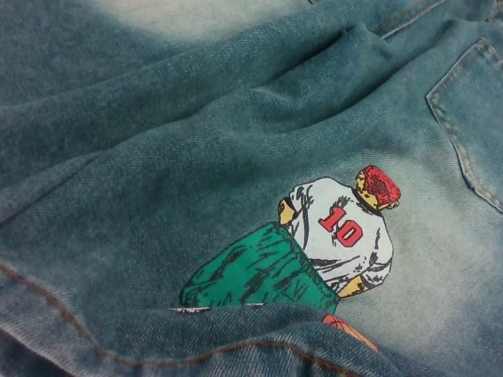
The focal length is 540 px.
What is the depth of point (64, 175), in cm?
19.2
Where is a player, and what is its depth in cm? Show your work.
Pixel: (326, 245)
Edge pixels: (270, 223), (338, 301)
Apparent size = √((338 - 270)² + (301 - 223)²) = 103 px
True size ≈ 4.5 cm
Depth = focal length · true size / apparent size = 540 · 4.5 / 103 = 23.6 cm
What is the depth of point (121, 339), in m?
0.18
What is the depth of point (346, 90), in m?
0.28
